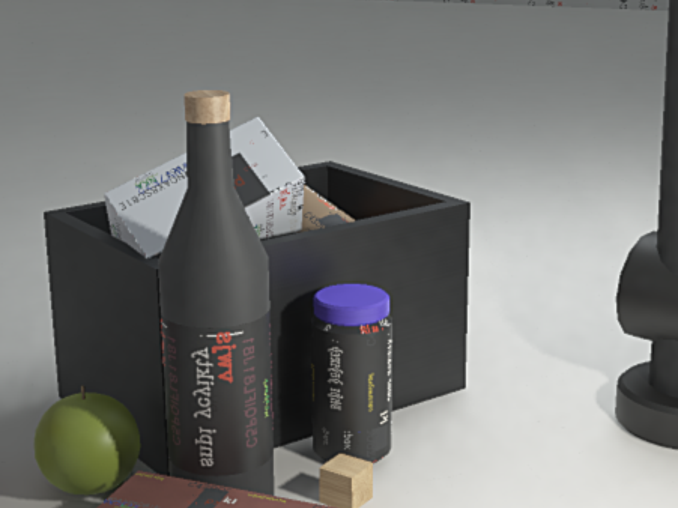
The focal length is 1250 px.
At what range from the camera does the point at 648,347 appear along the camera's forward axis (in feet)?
3.942

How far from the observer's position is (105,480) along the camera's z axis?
0.896 meters

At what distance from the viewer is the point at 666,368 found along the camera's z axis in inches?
39.56

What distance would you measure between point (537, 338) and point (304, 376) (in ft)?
1.044

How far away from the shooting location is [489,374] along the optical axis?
1.139 metres

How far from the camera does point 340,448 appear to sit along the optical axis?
3.131 feet

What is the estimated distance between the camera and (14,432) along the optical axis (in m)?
1.024

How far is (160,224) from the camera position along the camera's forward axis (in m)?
0.928

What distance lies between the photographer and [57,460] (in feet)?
2.905

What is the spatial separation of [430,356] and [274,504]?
28.0 cm

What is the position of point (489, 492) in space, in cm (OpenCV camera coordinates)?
(11.1, 17.6, 92.6)

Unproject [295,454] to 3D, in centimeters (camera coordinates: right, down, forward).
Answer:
(-3.4, 15.9, 98.5)

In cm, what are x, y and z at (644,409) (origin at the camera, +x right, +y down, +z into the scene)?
(24.0, 12.3, 99.8)

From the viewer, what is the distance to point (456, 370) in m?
1.097
